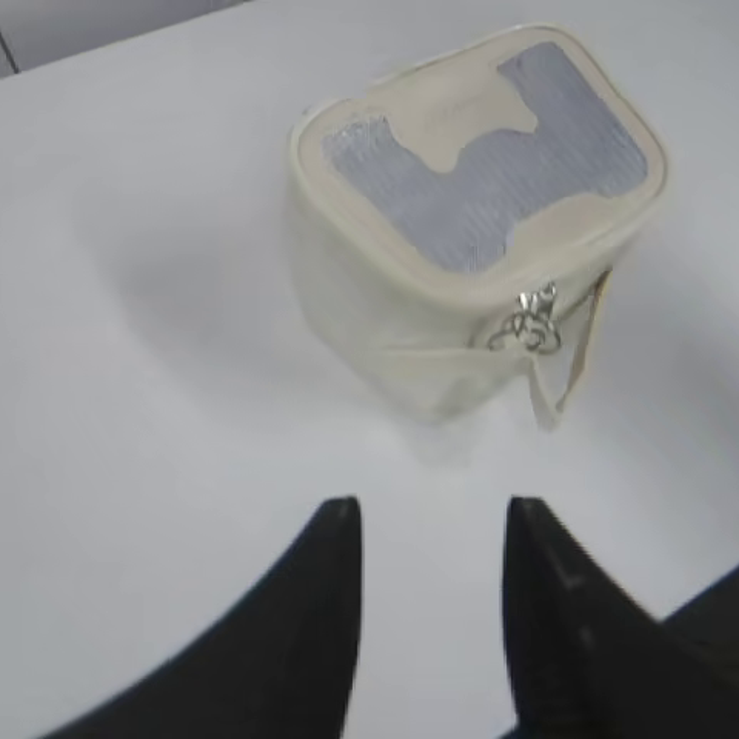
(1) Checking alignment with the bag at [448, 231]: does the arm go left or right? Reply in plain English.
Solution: Right!
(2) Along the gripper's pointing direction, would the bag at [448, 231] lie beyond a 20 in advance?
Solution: Nope.
